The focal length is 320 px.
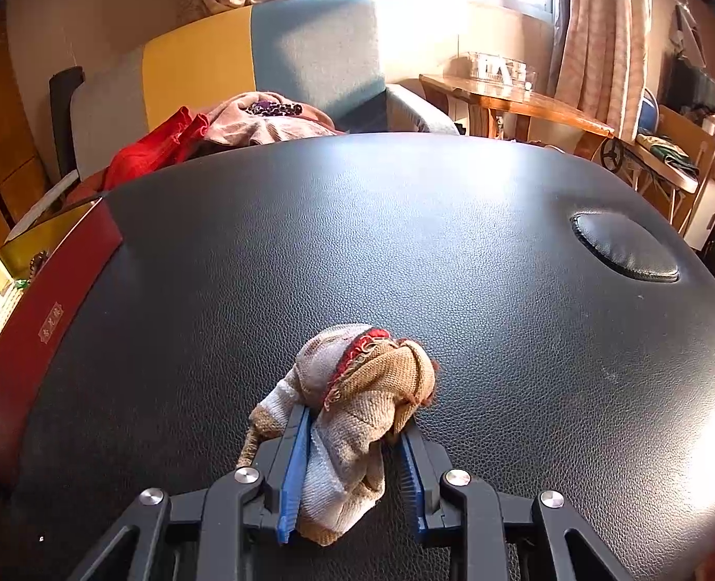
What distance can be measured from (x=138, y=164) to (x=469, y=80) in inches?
44.28

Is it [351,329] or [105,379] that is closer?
[351,329]

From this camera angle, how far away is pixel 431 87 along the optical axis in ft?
3.030

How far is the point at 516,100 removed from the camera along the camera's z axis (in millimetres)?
685

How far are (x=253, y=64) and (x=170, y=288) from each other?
88.0cm

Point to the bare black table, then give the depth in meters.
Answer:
[404,259], 0.216 meters

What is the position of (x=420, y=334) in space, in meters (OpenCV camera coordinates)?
(0.034, 0.023, 0.169)

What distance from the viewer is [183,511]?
0.058 metres

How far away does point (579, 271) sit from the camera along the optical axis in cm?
21.0

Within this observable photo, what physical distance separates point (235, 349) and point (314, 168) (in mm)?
246

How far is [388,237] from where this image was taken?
0.235m

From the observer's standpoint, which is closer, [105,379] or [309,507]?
[309,507]

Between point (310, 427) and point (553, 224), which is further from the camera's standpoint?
point (553, 224)

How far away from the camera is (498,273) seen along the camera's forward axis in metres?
0.206

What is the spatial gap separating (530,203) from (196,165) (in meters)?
0.438

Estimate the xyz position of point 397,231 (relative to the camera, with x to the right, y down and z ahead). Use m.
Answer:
(0.030, -0.045, 0.241)

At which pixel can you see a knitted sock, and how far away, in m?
(357,384), 0.100 m

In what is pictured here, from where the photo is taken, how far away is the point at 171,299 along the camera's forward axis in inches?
7.83

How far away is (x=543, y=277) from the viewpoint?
20.3cm
